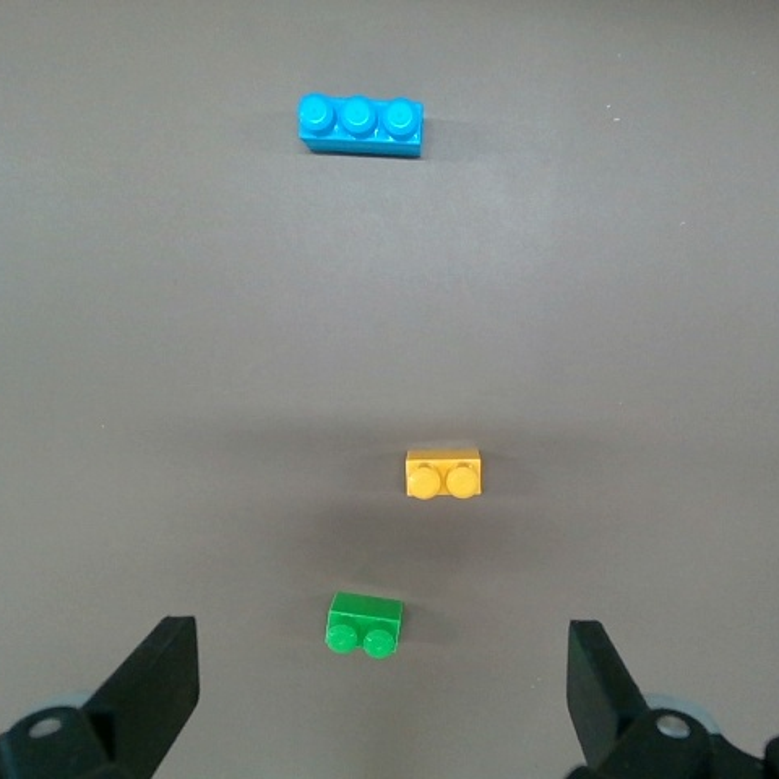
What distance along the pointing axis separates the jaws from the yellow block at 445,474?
roughly 35.9 cm
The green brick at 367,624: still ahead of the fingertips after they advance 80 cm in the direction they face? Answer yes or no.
no
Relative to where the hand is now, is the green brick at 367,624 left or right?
left
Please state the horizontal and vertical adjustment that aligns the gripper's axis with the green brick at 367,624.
left 3.9 cm, down 16.2 cm
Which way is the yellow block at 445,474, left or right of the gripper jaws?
right
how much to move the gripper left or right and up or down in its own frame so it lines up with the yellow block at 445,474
right 2.6 cm, down 3.4 cm
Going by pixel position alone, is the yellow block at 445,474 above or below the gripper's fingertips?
above
